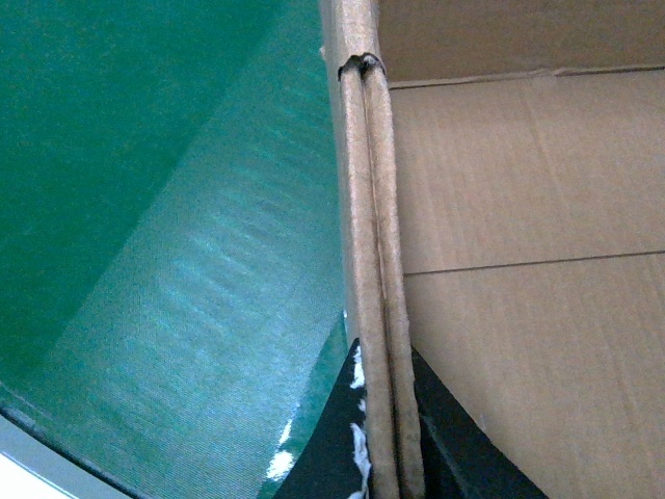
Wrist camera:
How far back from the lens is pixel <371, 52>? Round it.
It's about 9 centimeters away.
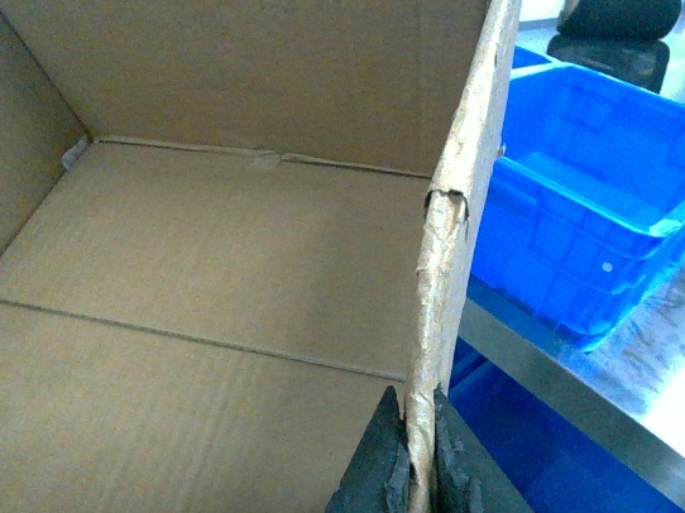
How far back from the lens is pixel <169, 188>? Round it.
It's about 37 centimeters away.
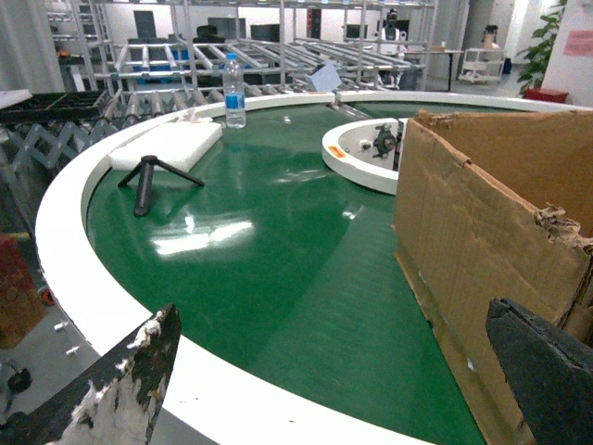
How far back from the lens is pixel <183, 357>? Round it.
It's about 32 centimeters away.
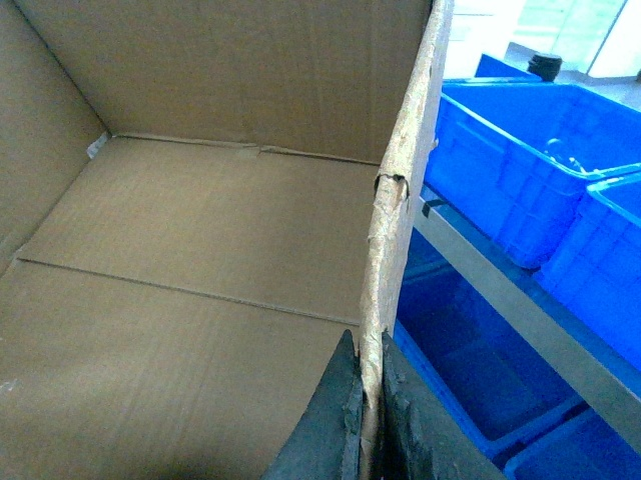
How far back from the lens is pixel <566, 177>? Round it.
It's about 51 centimeters away.
